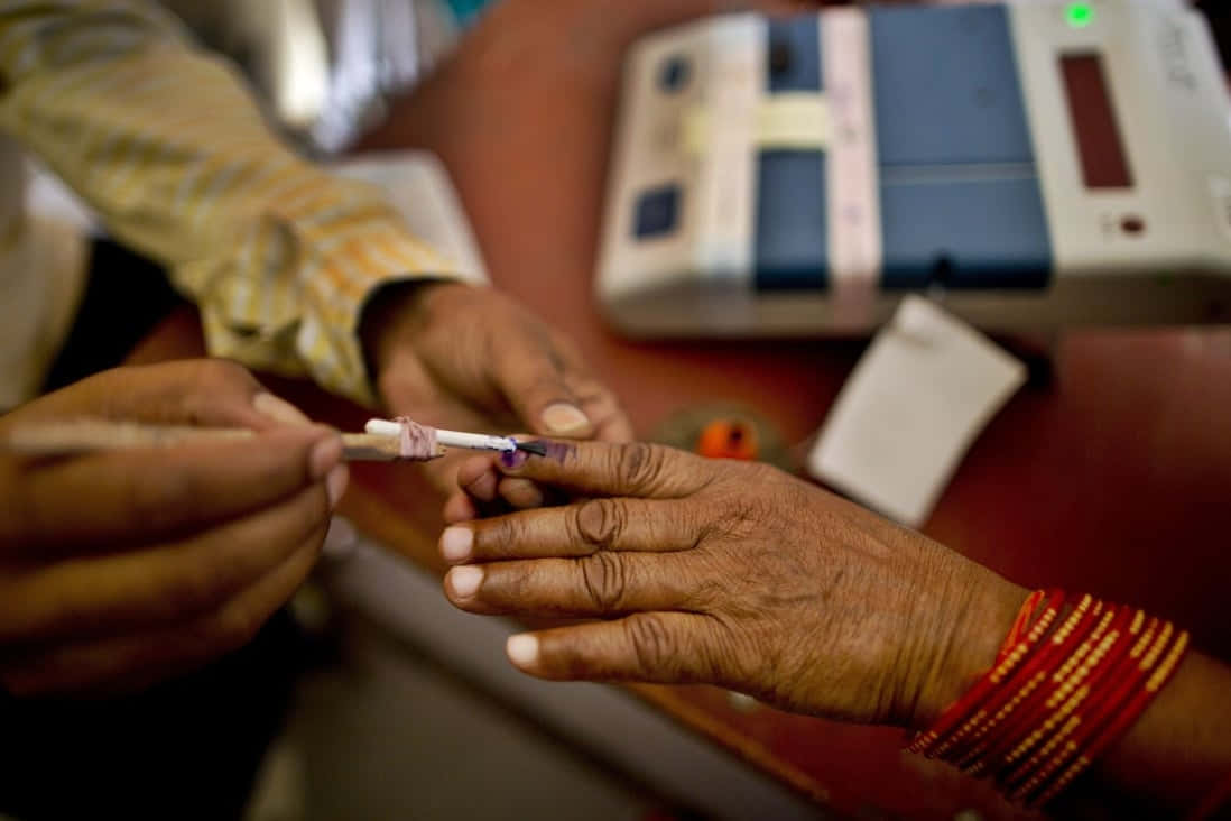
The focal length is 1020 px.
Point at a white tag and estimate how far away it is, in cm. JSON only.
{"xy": [914, 411], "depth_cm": 42.4}
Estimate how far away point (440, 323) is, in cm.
38.1
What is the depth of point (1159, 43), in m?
0.384
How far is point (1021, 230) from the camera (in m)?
0.386
